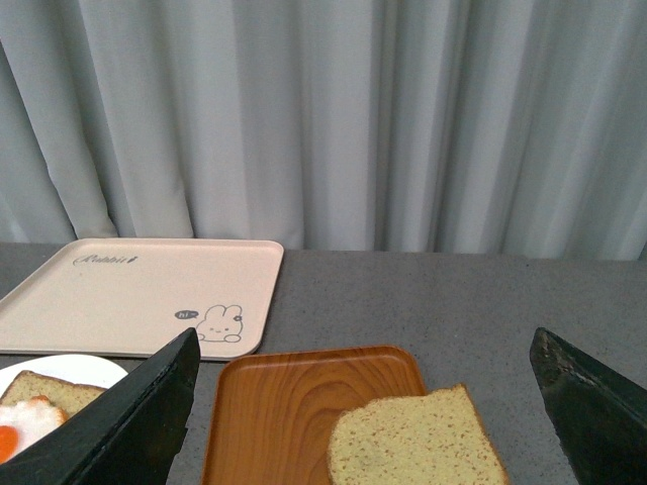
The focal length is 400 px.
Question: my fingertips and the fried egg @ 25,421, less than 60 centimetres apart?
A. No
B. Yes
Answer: B

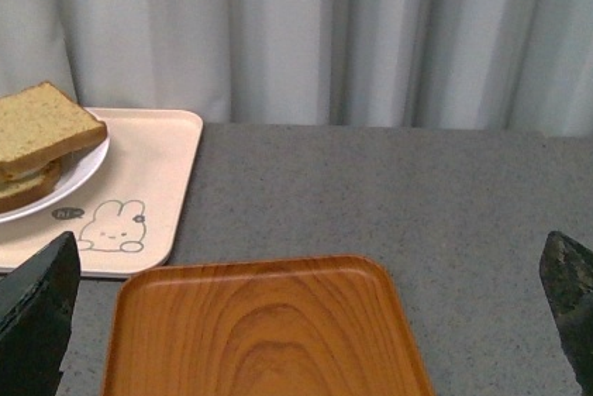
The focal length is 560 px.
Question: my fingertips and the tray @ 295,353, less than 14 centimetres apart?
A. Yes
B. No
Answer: B

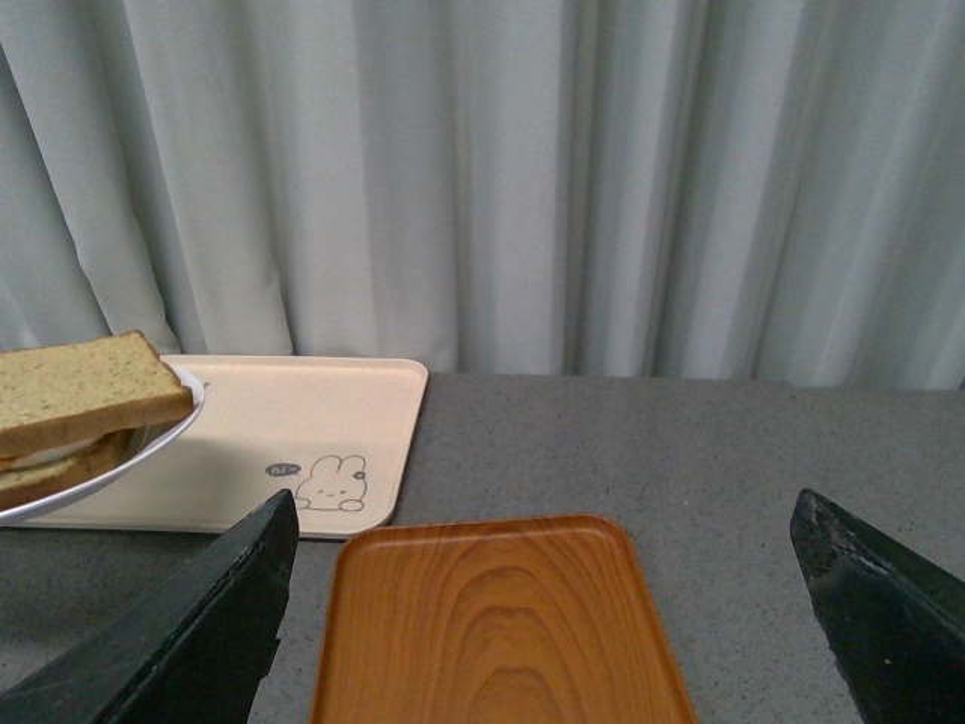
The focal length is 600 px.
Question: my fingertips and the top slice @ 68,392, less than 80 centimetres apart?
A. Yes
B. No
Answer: A

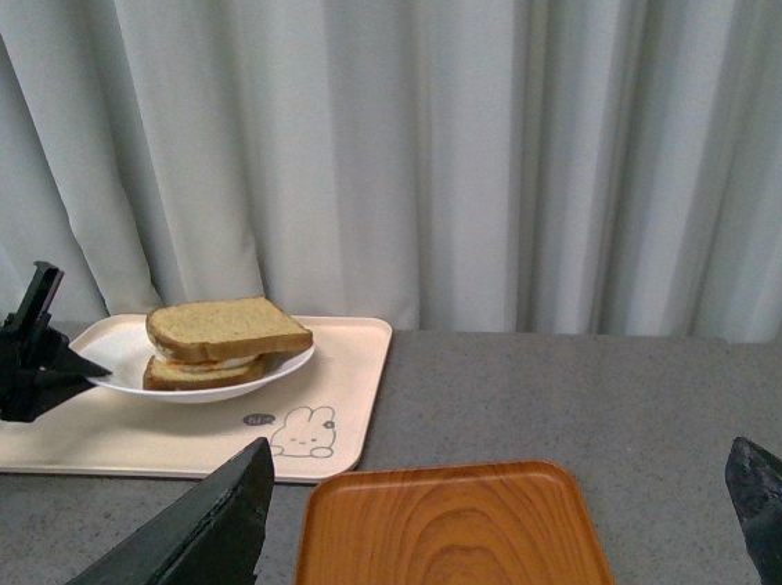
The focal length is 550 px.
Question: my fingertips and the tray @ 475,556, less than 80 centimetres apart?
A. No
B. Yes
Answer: B

